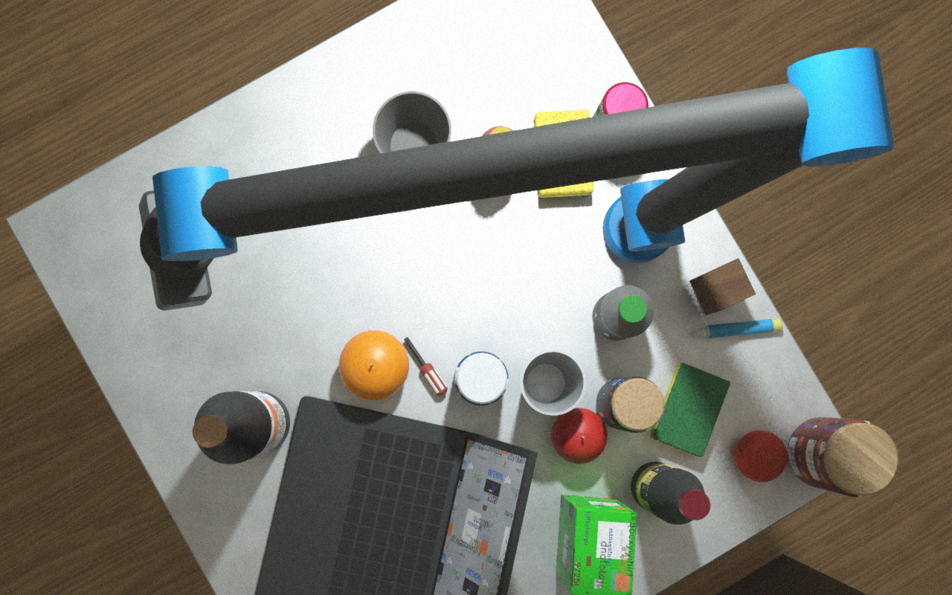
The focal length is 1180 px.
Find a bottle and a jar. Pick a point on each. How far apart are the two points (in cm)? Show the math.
Bottle: at (622, 313), depth ≈ 130.8 cm
Jar: at (630, 404), depth ≈ 129.9 cm
Difference across the image ≈ 10.0 cm
Depth difference = 130.8 − 129.9 = 0.9 cm
Total distance = √(difference across the image² + depth difference²) = √(10.0² + 0.9²) = 10.0 cm
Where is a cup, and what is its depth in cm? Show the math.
Position in the image: (410, 122)
Edges: (372, 125), (447, 113)
Apparent span = √((447 − 372)² + (125 − 113)²) = 76 px
Physical span ≈ 8.8 cm
Depth = focal length × physical span / apparent span = 1180 × 8.8 / 76 = 136.6 cm
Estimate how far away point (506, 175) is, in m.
0.913
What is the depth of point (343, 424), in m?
1.406
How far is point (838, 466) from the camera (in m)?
1.282
